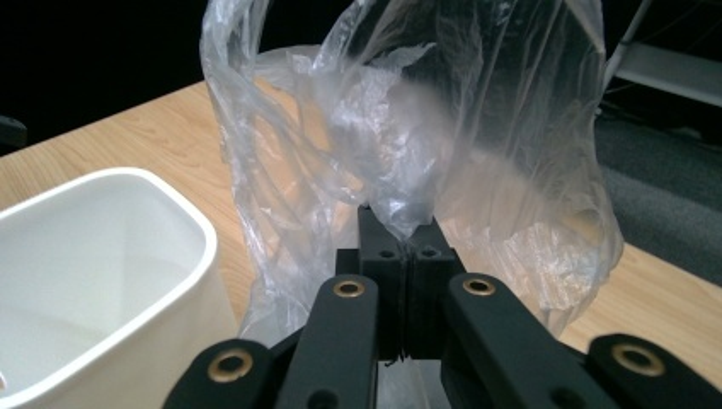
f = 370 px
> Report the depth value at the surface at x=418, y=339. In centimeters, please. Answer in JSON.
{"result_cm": 8.3}
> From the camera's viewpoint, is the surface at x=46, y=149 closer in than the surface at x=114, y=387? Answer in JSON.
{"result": false}
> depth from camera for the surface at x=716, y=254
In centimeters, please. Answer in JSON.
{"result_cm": 120.9}
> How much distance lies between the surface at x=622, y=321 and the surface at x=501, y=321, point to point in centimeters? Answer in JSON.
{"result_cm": 37.4}
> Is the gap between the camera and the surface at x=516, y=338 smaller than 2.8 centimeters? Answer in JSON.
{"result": false}
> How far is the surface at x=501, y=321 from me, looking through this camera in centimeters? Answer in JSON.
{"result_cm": 6.1}
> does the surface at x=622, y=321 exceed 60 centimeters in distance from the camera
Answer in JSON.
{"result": false}
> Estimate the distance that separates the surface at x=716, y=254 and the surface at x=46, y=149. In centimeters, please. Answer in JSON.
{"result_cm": 176.7}
